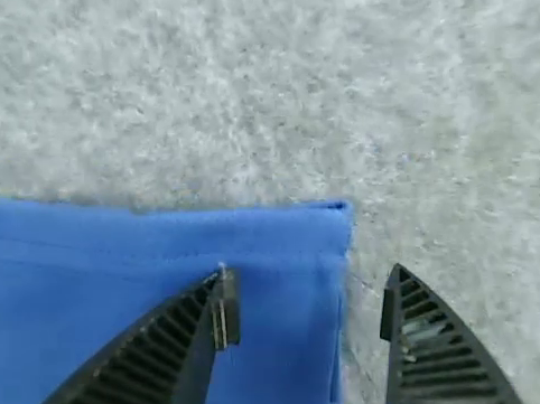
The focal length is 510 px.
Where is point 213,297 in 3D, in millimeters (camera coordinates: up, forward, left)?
(-21, 115, 13)

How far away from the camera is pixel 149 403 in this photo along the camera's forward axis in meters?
0.085

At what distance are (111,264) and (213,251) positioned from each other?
0.026 meters

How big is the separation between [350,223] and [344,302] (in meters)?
0.023

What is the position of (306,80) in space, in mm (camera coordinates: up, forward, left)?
(31, 129, -9)

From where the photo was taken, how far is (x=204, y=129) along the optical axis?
0.423ft

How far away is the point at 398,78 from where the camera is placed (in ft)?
0.433

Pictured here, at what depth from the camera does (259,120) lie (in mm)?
130

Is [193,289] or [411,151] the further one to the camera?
[411,151]

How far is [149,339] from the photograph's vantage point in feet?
0.323

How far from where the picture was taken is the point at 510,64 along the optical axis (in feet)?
0.443

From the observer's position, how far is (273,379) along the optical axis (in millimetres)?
140

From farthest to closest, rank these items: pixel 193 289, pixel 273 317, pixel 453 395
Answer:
pixel 273 317 > pixel 193 289 > pixel 453 395

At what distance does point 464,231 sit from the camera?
0.478 feet

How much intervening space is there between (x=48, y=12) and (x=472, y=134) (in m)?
0.111

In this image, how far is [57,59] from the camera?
12.1 cm

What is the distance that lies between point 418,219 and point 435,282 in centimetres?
2.0

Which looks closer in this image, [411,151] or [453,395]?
[453,395]

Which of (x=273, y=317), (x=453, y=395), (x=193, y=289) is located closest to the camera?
(x=453, y=395)

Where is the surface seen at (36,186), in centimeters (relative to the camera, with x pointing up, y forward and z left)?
(0.4, 12.7, 5.8)

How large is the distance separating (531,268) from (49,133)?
0.138m

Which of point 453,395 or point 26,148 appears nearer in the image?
point 453,395
